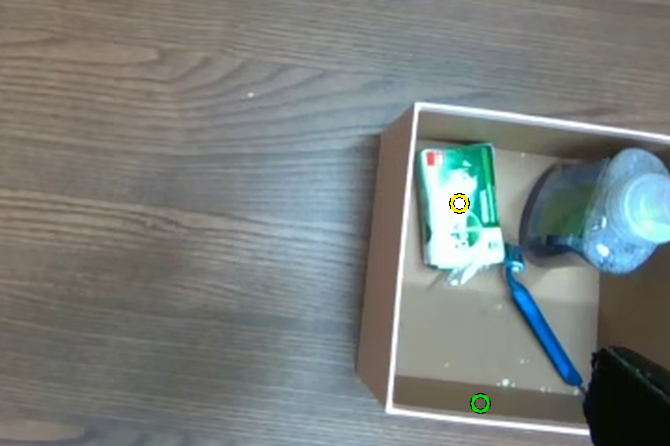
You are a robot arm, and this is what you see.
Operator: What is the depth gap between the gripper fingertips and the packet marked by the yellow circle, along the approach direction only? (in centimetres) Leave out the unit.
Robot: 30.9
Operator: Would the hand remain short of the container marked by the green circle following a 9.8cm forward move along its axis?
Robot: Yep.
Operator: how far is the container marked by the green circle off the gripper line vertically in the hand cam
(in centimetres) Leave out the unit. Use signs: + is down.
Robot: +24.1
